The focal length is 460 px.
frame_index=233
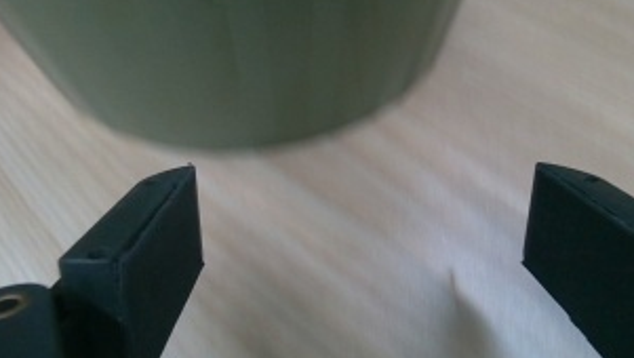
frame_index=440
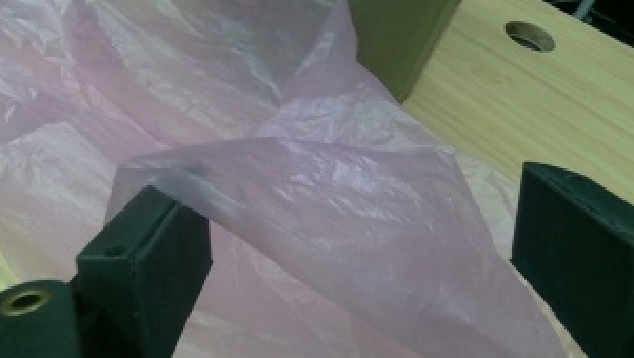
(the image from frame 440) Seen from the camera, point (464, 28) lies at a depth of 410 mm.
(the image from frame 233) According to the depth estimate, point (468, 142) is 145 mm from the camera.
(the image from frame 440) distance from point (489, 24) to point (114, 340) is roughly 439 mm
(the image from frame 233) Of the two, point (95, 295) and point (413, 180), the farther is point (413, 180).
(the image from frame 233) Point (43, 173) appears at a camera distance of 138 mm.
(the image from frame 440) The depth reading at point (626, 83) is 397 mm.
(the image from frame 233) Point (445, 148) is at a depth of 144 mm.
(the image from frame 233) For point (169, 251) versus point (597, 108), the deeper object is point (597, 108).
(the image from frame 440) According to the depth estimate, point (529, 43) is 415 mm from the camera.
